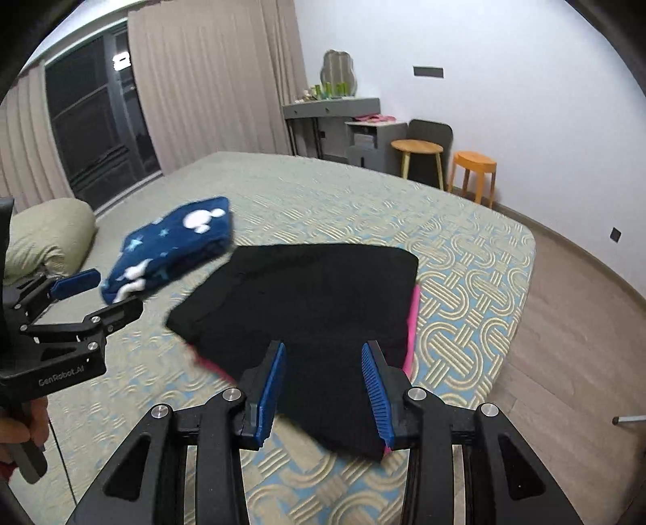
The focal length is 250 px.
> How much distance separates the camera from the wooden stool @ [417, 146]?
Somewhere near 1.565 m.
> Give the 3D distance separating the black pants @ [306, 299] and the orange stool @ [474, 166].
Around 1.595 m.
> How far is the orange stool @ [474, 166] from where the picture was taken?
Somewhere near 1.287 m.
